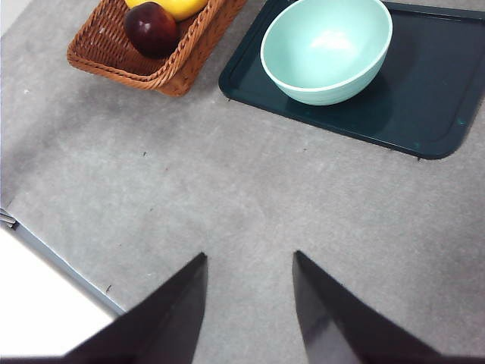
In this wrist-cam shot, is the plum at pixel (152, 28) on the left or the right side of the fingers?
Left
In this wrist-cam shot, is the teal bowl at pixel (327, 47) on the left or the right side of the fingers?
Right
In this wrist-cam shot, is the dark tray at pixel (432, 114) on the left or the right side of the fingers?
Right
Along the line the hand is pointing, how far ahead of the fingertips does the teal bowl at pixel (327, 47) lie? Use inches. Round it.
Approximately 12 in
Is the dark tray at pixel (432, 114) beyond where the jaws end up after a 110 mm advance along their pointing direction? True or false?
True
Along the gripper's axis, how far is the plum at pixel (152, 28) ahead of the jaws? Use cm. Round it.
Approximately 35 cm
